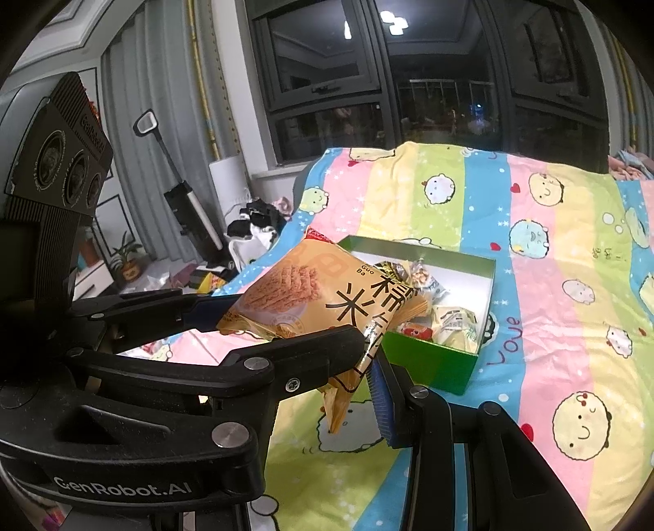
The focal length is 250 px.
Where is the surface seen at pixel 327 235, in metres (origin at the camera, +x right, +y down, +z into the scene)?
(0.007, -0.107, 0.612)

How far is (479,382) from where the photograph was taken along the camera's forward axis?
0.234 m

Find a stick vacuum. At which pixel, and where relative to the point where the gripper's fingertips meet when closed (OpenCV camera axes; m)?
(184, 200), offset (-0.743, -0.453, 1.008)

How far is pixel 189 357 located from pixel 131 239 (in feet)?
7.158

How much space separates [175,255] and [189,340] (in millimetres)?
1808

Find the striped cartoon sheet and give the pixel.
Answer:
(551, 286)

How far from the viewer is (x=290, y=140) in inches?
49.38

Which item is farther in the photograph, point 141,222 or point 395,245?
point 141,222

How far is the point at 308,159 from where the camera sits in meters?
1.242

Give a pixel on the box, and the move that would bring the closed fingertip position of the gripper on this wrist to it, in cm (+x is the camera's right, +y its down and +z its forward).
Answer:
(429,363), offset (10.6, 4.9, 10.2)

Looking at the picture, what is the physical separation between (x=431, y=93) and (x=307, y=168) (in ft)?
2.603

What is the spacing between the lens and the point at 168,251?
1847 millimetres

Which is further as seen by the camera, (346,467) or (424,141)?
(424,141)

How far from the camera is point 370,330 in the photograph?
0.334 ft

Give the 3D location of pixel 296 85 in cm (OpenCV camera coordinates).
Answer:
(-14.7, -101.9, 103.5)

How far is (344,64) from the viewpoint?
890 millimetres

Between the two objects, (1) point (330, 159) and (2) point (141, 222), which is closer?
(1) point (330, 159)

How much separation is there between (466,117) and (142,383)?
53.42 inches

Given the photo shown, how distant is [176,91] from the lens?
3.211 ft

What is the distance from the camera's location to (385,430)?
71 millimetres
